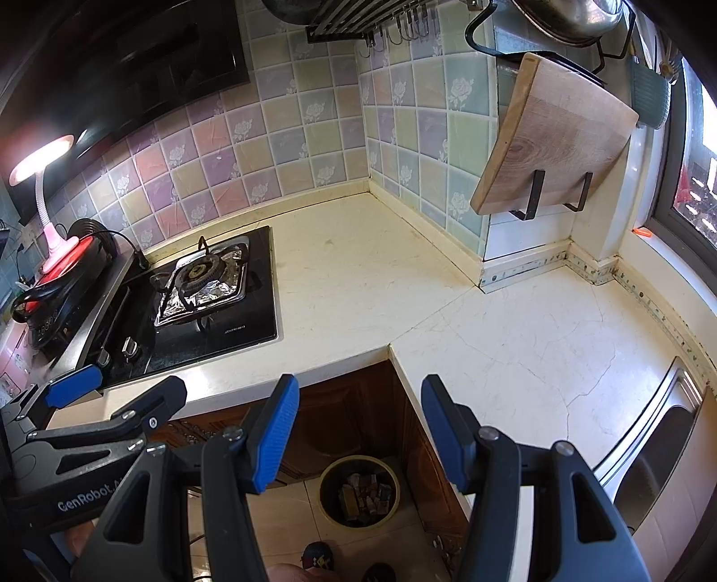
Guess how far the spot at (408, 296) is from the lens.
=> I'd estimate 44.1 centimeters.
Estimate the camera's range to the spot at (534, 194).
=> Estimated at 28.6 centimeters.
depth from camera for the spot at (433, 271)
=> Approximately 47.7 centimeters.
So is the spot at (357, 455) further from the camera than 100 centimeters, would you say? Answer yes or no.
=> No.
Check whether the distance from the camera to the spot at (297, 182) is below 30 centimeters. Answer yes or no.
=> No.
